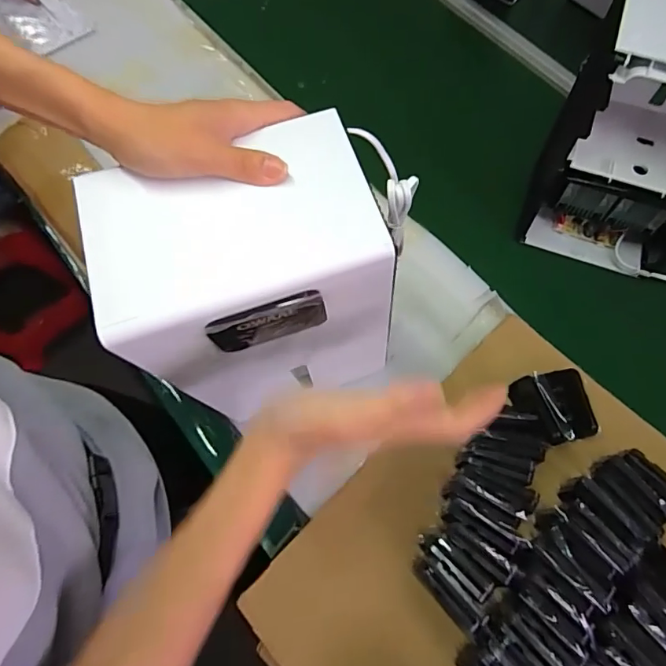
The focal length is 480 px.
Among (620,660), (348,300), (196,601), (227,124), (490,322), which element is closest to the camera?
(196,601)

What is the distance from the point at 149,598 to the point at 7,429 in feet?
0.42

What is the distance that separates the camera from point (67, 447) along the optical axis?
39.6cm

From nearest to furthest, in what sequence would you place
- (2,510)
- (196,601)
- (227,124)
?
(2,510) < (196,601) < (227,124)

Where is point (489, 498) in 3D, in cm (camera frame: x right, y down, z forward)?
(17.6, 18.1, 52.7)

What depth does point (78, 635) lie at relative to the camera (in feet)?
1.13

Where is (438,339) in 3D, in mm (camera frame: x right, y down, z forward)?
(149, 6, 647)

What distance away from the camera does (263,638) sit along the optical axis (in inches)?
21.85

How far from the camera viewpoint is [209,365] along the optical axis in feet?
1.36

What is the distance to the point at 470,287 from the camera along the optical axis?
2.209 feet

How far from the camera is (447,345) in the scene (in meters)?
0.64

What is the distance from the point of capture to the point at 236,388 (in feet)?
1.76

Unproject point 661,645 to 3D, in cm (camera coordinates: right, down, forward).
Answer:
(33.3, 31.1, 47.1)

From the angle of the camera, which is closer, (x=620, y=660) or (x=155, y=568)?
(x=155, y=568)

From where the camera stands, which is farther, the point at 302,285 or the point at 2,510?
the point at 302,285

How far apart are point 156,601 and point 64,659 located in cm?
7.7

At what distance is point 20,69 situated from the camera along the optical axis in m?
0.32

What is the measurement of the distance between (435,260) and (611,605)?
461mm

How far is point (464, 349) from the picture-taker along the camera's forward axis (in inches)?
25.31

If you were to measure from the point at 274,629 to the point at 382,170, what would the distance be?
503mm

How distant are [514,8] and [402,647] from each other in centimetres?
116.7

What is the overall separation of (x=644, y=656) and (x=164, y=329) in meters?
0.55
